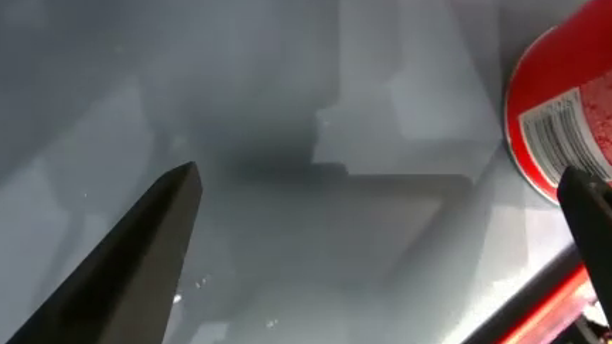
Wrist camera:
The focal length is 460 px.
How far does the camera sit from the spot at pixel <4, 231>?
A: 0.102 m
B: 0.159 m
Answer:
B
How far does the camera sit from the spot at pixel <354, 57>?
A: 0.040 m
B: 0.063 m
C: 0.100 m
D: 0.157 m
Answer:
D
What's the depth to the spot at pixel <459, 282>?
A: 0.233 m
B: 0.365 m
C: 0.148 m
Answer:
C
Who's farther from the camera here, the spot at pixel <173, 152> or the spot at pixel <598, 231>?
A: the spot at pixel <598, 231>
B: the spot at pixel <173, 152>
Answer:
B
